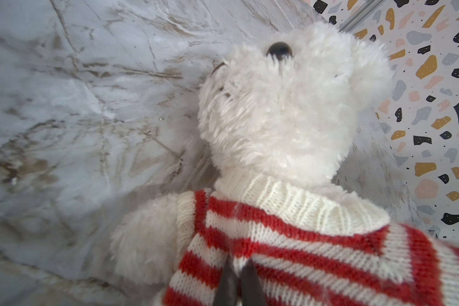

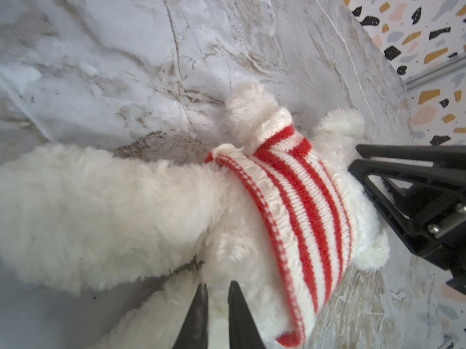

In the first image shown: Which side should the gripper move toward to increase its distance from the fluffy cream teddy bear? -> Left.
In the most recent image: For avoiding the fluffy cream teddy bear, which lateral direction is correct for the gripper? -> Right.
